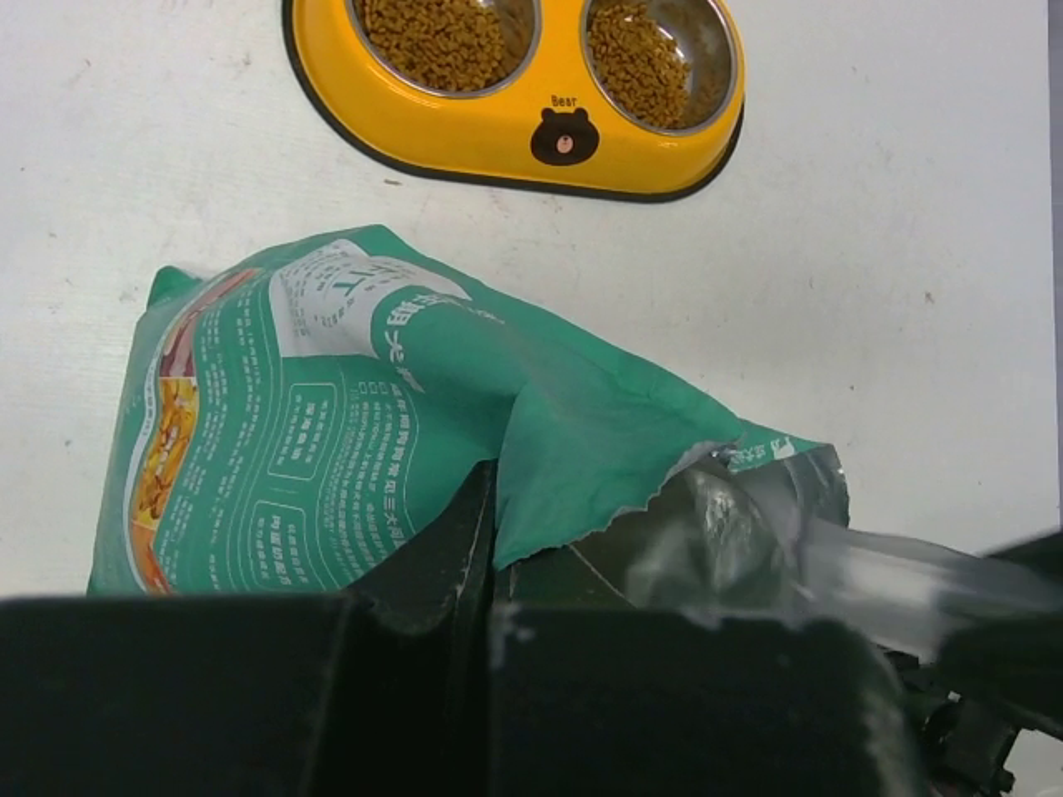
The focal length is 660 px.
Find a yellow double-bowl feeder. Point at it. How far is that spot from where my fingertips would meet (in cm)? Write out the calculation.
Where the fingertips would meet: pixel (505, 481), depth: about 14.9 cm
Yellow double-bowl feeder: pixel (555, 125), depth: about 47.5 cm
Forward = object depth - fingertip depth = 47.5 - 14.9 = 32.6 cm
Right of the fingertips: about 2.5 cm
Down from the fingertips: about -22.2 cm
Straight-line distance = sqrt(forward^2 + right^2 + down^2) = sqrt(32.6^2 + 2.5^2 + (-22.2)^2) = 39.5 cm
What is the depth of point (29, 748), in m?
0.029
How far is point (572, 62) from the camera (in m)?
0.478
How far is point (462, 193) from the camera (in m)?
0.493
